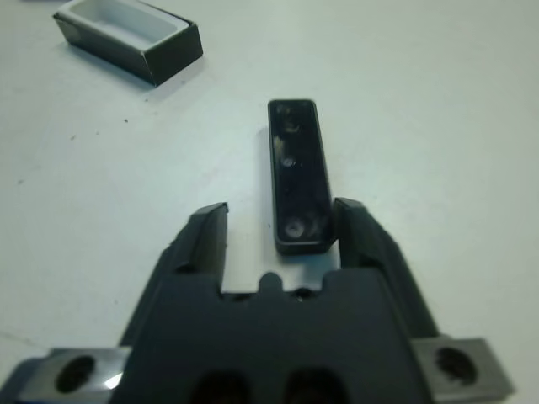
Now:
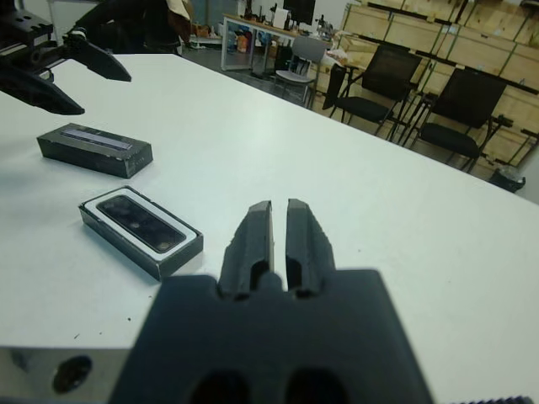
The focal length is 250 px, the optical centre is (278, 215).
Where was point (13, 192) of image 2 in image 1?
[0, 31]
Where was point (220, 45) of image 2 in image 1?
out of view
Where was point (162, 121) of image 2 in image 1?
out of view
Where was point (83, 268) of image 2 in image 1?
[72, 81]
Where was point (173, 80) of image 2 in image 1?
out of view
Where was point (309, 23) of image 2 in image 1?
out of view
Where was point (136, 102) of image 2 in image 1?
out of view
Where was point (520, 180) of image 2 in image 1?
out of view
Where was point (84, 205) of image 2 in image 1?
[58, 12]
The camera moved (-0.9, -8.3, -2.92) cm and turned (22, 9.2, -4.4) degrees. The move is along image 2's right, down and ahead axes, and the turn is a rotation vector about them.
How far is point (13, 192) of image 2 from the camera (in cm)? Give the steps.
In image 1: (0, 31)
Lens distortion: too large to triangulate
Depth ~ 24.7 cm
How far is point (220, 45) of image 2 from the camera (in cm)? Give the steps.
In image 1: out of view, so can't triangulate
Depth ~ 392.3 cm
